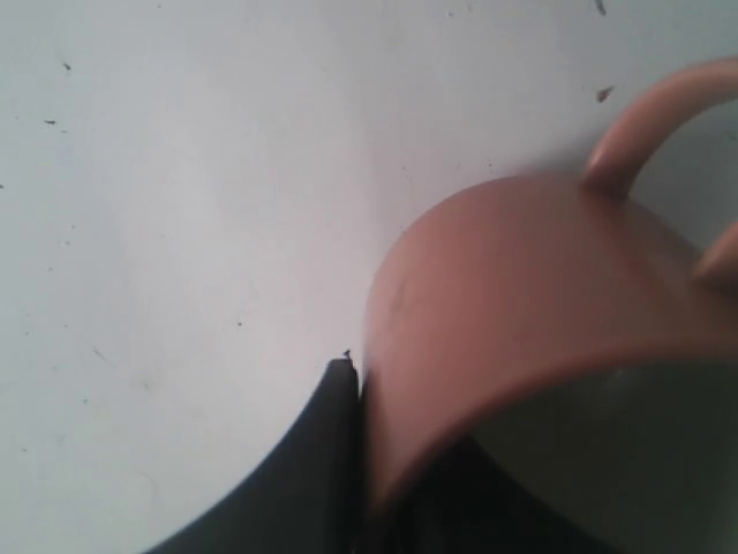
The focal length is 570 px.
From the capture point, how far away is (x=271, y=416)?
174mm

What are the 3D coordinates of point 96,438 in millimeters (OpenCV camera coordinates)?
(-84, 58, 177)

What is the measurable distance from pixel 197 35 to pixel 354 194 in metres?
0.056

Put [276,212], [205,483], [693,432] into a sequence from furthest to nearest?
1. [205,483]
2. [276,212]
3. [693,432]

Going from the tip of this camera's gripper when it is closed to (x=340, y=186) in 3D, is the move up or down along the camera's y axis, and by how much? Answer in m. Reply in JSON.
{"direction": "up", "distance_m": 0.050}

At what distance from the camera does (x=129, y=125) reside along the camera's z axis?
0.494 feet

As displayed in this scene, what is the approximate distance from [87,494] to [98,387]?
3.9cm

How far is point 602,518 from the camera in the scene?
13.2 centimetres

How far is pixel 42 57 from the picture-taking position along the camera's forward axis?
14.6 centimetres

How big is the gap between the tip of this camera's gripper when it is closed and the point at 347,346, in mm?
48

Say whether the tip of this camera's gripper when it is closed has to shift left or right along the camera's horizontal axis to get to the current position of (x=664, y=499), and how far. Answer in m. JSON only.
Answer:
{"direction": "right", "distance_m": 0.067}

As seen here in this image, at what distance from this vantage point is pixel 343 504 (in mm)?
70

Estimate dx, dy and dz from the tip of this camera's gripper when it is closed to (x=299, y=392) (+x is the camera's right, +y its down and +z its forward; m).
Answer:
(-0.022, 0.011, 0.052)

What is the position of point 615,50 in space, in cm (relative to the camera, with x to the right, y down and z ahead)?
(6.2, -5.0, 14.3)

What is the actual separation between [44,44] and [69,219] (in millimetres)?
46

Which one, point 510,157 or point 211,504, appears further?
point 211,504

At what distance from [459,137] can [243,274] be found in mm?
71

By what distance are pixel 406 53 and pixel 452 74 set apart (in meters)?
0.013

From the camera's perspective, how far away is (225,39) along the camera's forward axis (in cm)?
14.4

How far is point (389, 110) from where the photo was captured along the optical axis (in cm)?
14.8

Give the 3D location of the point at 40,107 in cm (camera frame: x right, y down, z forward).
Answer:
(-8.5, -3.7, 15.0)

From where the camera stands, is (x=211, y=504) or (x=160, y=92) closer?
(x=160, y=92)

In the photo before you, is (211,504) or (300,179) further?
(211,504)

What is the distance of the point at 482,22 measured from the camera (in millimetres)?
142

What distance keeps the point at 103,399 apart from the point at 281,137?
0.319 ft

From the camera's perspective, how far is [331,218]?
15.7cm

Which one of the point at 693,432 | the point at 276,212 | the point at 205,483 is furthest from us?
the point at 205,483
